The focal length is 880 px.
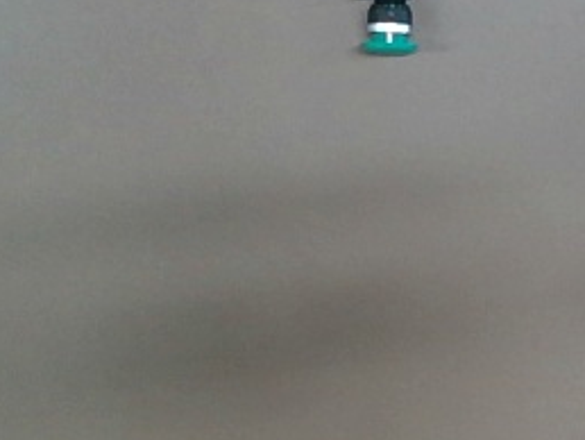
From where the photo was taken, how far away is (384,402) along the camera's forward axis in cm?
65.0

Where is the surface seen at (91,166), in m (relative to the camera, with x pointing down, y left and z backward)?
(-0.039, 0.138, -0.656)

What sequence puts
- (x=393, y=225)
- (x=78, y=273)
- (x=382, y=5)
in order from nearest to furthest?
1. (x=382, y=5)
2. (x=393, y=225)
3. (x=78, y=273)

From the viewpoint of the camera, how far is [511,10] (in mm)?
570

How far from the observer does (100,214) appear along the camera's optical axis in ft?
2.172

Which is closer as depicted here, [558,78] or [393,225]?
[558,78]

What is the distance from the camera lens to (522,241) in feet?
1.977

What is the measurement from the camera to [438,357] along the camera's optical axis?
2.080 ft

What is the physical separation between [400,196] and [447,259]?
0.056 metres

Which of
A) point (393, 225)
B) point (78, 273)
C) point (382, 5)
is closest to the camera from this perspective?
point (382, 5)

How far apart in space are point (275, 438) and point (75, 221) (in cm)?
21.3

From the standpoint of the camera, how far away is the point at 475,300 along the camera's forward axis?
619mm

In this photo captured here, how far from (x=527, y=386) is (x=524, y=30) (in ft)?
0.835

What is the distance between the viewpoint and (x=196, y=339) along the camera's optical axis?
0.668 m

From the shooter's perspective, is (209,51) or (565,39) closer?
(565,39)

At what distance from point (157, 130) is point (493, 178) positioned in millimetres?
237

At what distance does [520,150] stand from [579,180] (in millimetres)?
46

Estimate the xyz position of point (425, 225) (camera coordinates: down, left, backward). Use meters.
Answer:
(0.004, -0.093, -0.615)

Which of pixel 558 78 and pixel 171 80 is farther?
pixel 171 80

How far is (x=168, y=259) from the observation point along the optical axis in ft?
2.162

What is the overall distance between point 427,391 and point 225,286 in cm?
16.3

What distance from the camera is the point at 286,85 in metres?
0.614

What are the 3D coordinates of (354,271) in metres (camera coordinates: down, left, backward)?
(0.036, -0.045, -0.633)
